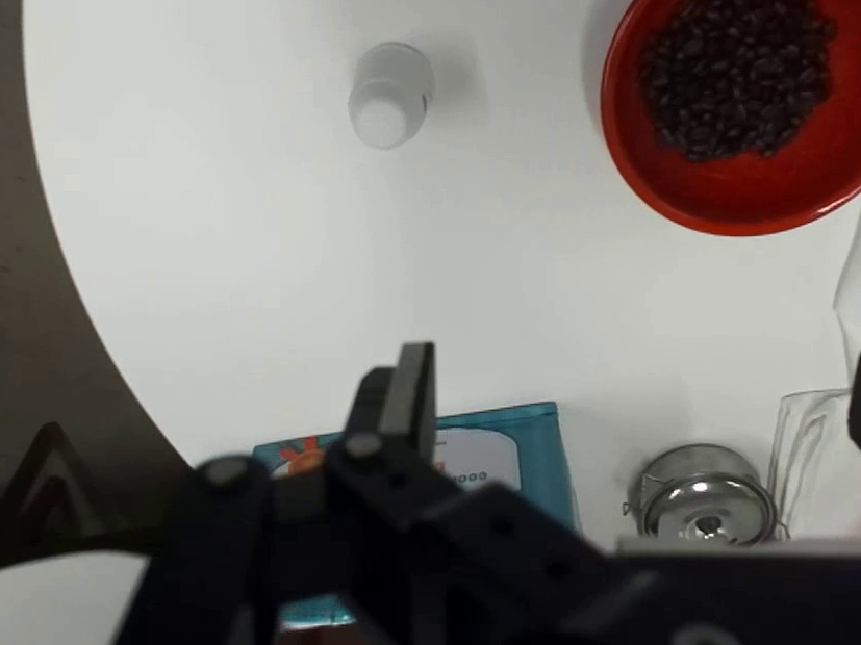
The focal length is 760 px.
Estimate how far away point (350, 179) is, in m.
0.467
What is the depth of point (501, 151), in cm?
45.4
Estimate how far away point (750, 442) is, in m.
0.566
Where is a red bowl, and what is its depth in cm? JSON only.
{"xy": [749, 196], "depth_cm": 42.9}
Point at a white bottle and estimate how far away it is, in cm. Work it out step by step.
Location: (393, 78)
Edges: (353, 87), (428, 105)
Apparent size = sqrt((428 - 353)**2 + (105 - 87)**2) = 77 px
Actual size ~ 3.7 cm
Distance from the camera = focal length * actual size / apparent size = 760 * 3.7 / 77 = 36.5 cm
